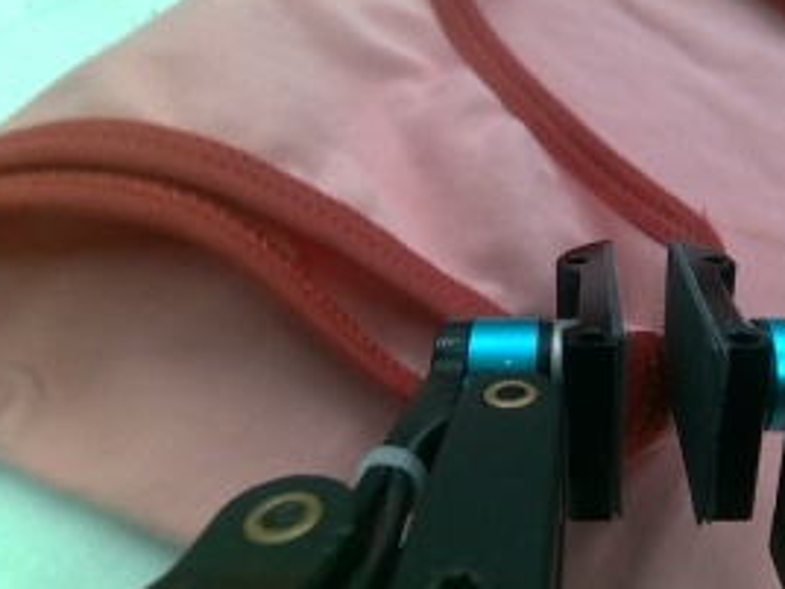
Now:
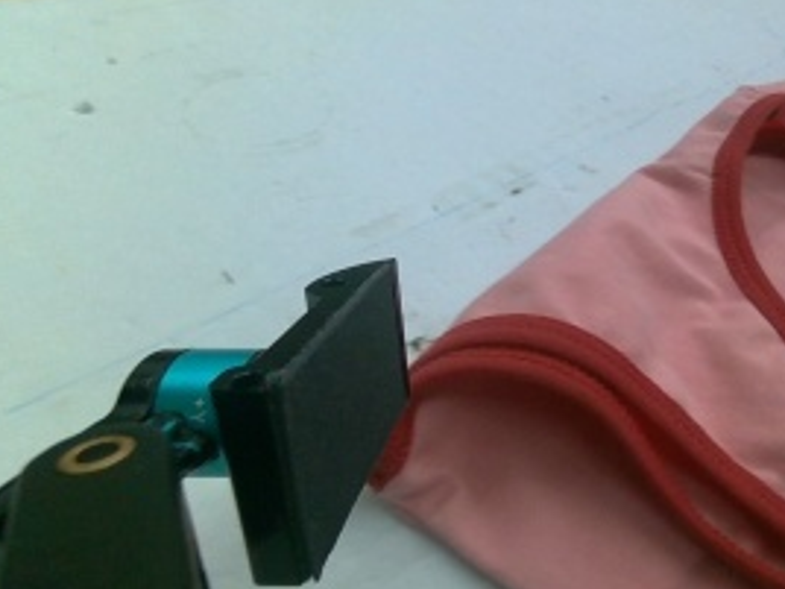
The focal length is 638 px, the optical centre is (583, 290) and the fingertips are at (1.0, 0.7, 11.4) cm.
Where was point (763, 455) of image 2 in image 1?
[481, 263]
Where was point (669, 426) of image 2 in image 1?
[337, 241]
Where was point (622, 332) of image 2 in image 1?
[250, 123]
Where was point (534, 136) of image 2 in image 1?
out of view
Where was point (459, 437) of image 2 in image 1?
[38, 316]
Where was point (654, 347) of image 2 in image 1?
[331, 145]
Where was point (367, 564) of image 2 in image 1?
out of view
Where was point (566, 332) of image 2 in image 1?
[138, 134]
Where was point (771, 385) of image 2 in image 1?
[486, 170]
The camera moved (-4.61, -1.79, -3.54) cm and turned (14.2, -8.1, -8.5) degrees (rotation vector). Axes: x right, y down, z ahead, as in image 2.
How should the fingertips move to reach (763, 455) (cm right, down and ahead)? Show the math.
In image 1: (481, 263)
Lens distortion: small
With the camera's turn undone = (481, 263) rotated by (-14.2, 8.1, 8.5) degrees = (564, 414)
Shift in x = 564 - 763 = -199 px
Pixels from centre = 564 - 583 = -19 px
Depth = (focal length * move right - pixels from centre * move ahead) / shift = (638 * (-4.61) - (-19) * (-3.54)) / (-199) = (-2941.18 - 67.26) / (-199) = -3008.44 / (-199) = 15.1 cm
Right of the camera = (x - centre x) * depth / focal length = (763 - 583) * 15.1 / 638 = 4.3 cm
Down from the camera = (y - centre y) * depth / focal length = (455 - 290) * 15.1 / 638 = 3.9 cm
Offset = (right, down, depth) - fingertips = (4.3, 3.9, 15.1) - (1.0, 0.7, 11.4) = (3.3, 3.2, 3.7) cm
Would closing now pinch that exact spot? no
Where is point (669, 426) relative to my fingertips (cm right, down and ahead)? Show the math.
In image 1: (337, 241)
Lens distortion: small
With the camera's turn undone = (337, 241) rotated by (-14.2, 8.1, 8.5) degrees = (433, 370)
Shift in x = 433 - 669 = -236 px
Pixels from centre = 433 - 583 = -150 px
Depth = (focal length * move right - pixels from centre * move ahead) / shift = (638 * (-4.61) - (-150) * (-3.54)) / (-236) = (-2941.18 - 531) / (-236) = -3472.18 / (-236) = 14.7 cm
Right of the camera = (x - centre x) * depth / focal length = (669 - 583) * 14.7 / 638 = 2.0 cm
Down from the camera = (y - centre y) * depth / focal length = (426 - 290) * 14.7 / 638 = 3.1 cm
Offset = (right, down, depth) - fingertips = (2.0, 3.1, 14.7) - (1.0, 0.7, 11.4) = (1.0, 2.4, 3.3) cm
Would closing now pinch that exact spot? no
